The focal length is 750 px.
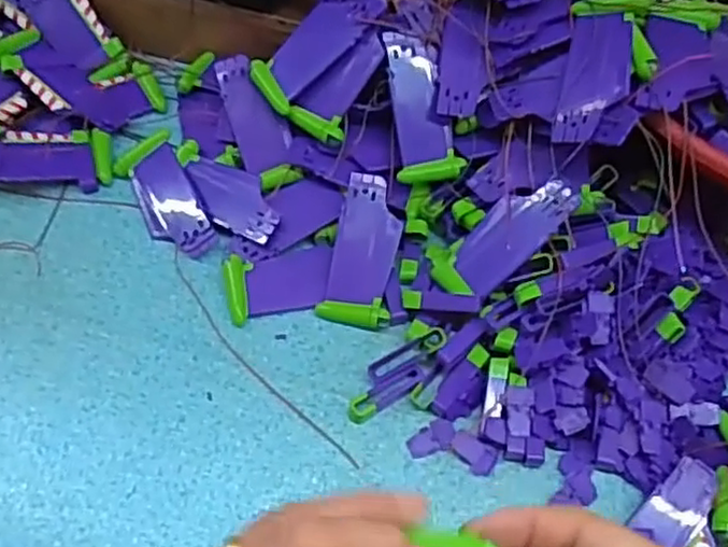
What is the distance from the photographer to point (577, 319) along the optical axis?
1.299ft

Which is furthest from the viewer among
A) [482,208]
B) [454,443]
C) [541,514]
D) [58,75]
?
[58,75]

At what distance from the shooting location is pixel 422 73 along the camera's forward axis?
440 mm

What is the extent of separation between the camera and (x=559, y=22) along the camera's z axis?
42.2cm

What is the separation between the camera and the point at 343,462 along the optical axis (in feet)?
1.294

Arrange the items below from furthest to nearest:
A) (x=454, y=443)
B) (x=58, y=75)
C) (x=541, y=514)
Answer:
(x=58, y=75) > (x=454, y=443) > (x=541, y=514)

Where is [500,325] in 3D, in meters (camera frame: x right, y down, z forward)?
(0.075, 0.029, 0.407)

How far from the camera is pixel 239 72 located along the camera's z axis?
0.473m

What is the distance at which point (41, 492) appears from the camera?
15.15 inches

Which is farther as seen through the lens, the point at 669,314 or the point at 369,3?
the point at 369,3

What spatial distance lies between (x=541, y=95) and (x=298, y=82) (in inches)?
5.72

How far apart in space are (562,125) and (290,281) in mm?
179

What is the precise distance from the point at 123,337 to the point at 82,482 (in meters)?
0.083

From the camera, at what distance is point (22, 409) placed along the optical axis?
1.335 feet

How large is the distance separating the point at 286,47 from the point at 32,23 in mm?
183

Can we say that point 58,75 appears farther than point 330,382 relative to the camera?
Yes

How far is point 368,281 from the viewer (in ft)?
1.430

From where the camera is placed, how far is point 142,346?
0.427 metres

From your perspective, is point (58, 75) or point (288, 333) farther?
point (58, 75)

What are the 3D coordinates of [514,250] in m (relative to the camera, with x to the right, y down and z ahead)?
(0.085, -0.013, 0.419)

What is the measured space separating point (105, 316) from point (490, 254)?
0.225 m

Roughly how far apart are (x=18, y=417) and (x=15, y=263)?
0.320 ft

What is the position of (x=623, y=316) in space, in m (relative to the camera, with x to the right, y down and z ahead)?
(0.140, 0.023, 0.397)
